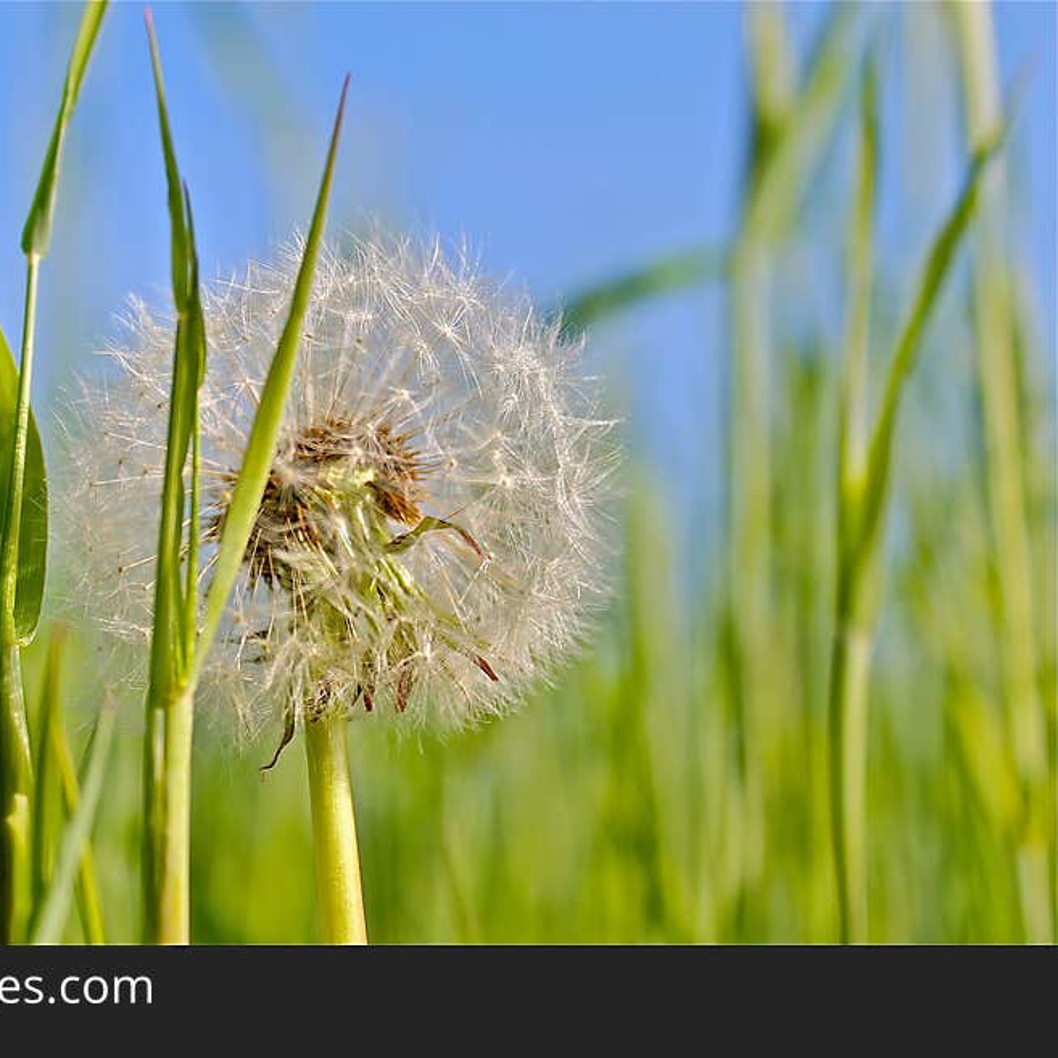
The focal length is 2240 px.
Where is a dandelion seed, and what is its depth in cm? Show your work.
Pixel: (359, 493)
Endpoints: (70, 474), (596, 512)
Span in the image = sqrt((596 - 70)^2 + (512 - 474)^2) = 527 px
Physical span ≈ 5.3 cm
Distance from the camera = focal length * physical span / span in the image = 2240 * 5.3 / 527 = 22.5 cm
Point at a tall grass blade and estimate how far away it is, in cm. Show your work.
Pixel: (168, 572)
Endpoints: (148, 12), (168, 939)
Span in the image = sqrt((168 - 148)^2 + (939 - 12)^2) = 927 px
Physical span ≈ 6.7 cm
Distance from the camera = focal length * physical span / span in the image = 2240 * 6.7 / 927 = 16.2 cm
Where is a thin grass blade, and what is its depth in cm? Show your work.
Pixel: (179, 413)
Endpoints: (150, 12), (165, 698)
Span in the image = sqrt((165 - 150)^2 + (698 - 12)^2) = 686 px
Physical span ≈ 5.0 cm
Distance from the camera = focal length * physical span / span in the image = 2240 * 5.0 / 686 = 16.3 cm
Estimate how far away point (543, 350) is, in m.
0.233
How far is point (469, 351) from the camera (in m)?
0.237
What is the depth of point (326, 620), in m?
0.205
